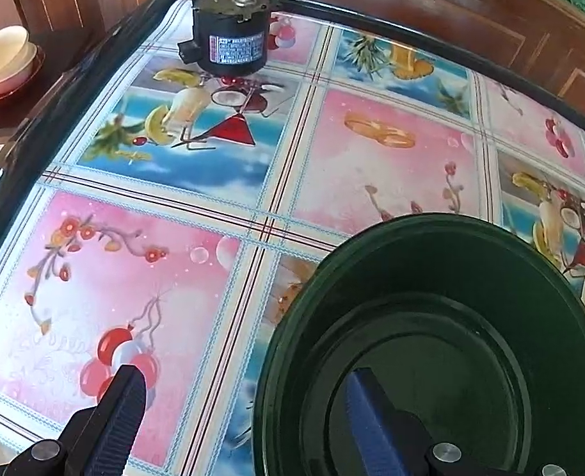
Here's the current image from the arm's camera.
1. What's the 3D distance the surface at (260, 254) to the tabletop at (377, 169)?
~10.1 cm
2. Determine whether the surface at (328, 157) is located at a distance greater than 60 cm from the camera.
No
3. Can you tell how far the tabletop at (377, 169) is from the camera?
~25.5 cm
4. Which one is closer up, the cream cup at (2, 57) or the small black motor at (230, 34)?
The small black motor
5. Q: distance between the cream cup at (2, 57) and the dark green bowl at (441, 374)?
~85.7 cm
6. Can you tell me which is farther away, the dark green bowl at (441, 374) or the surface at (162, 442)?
The dark green bowl at (441, 374)
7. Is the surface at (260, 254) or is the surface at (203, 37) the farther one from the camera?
The surface at (203, 37)
